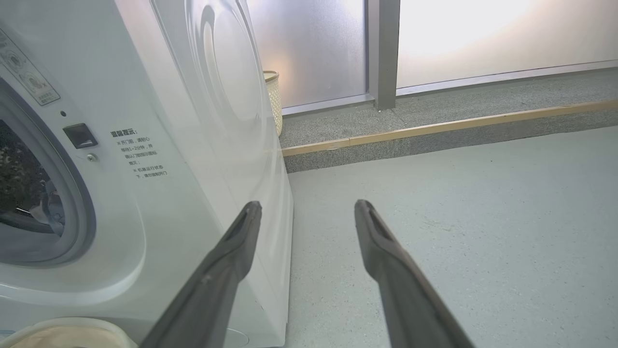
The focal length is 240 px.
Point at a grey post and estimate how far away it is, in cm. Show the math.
Pixel: (381, 53)
Edges: (368, 55), (397, 55)
Apparent size = 397 - 368 = 29 px
True size ≈ 12.0 cm
Depth = focal length * true size / apparent size = 240 * 12.0 / 29 = 99.3 cm
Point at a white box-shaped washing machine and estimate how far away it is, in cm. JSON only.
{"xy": [193, 145], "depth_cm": 23.0}
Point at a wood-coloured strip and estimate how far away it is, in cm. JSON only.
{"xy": [458, 126], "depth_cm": 91.0}
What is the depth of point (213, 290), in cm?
6.6
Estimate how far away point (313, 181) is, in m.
0.927
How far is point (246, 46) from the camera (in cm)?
45.7
